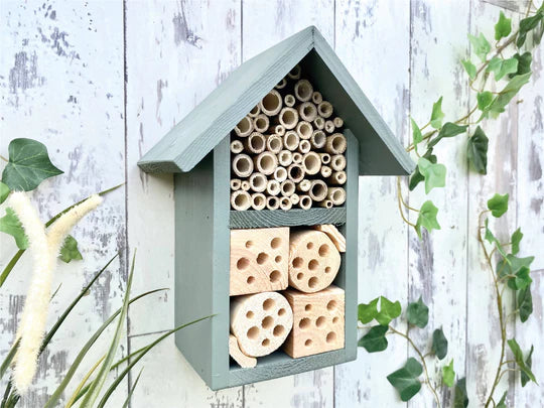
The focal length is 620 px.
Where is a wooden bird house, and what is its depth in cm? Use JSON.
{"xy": [274, 212], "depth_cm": 42.1}
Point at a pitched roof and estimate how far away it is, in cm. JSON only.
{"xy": [257, 87], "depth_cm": 39.1}
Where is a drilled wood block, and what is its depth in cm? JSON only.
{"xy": [315, 321], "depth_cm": 43.8}
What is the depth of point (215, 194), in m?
0.401
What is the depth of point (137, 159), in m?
0.467
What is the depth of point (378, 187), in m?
0.575
